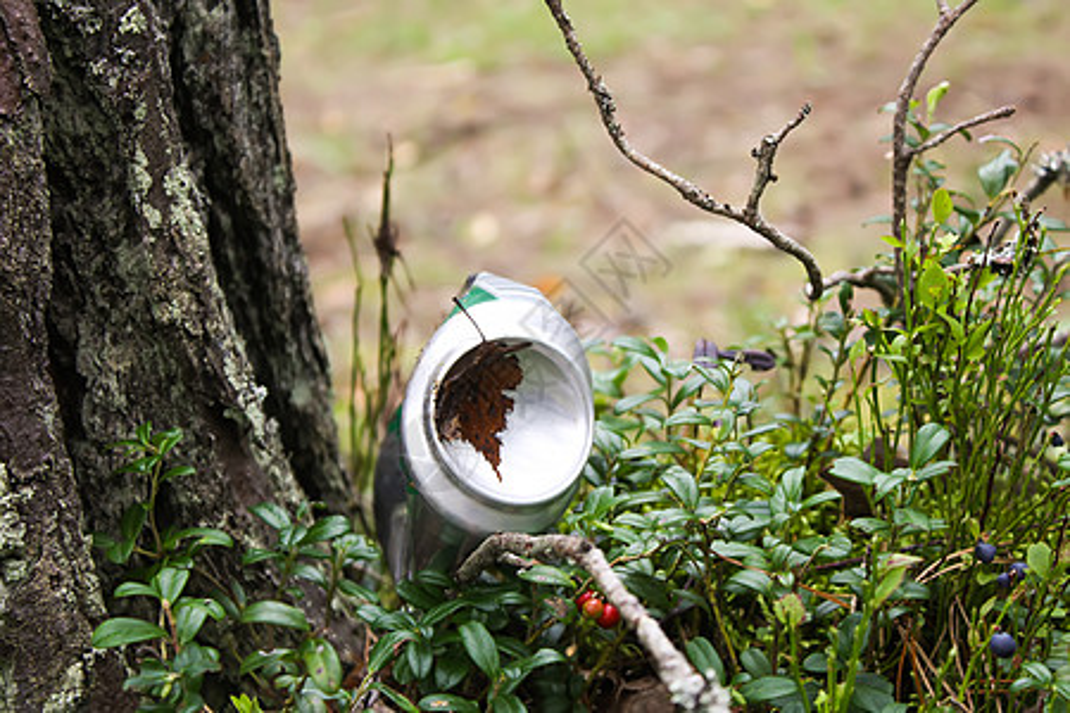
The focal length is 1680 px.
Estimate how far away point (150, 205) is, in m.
0.510
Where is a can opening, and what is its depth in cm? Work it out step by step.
Position in the image: (524, 433)
Endpoints: (491, 500), (559, 357)
Size in pixels = √((559 - 491)² + (500 - 357)²) = 158 px
Actual size ≈ 4.8 cm
Distance from the camera = focal length · actual size / size in pixels = 1680 · 4.8 / 158 = 51.0 cm
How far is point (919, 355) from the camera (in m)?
0.492
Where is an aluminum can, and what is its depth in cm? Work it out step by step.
Position in the image: (529, 438)
Endpoints: (410, 576), (550, 305)
Size in pixels = √((550 - 410)² + (576 - 305)²) = 305 px
Actual size ≈ 9.3 cm
Distance from the camera = focal length · actual size / size in pixels = 1680 · 9.3 / 305 = 51.2 cm
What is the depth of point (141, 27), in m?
0.493
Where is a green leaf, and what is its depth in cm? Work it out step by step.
Position in the image: (124, 633)
Endpoints: (93, 635), (162, 631)
Size in pixels = √((162 - 93)² + (635 - 631)²) = 69 px
Actual size ≈ 2.0 cm
Distance from the camera = focal length · actual size / size in pixels = 1680 · 2.0 / 69 = 48.7 cm
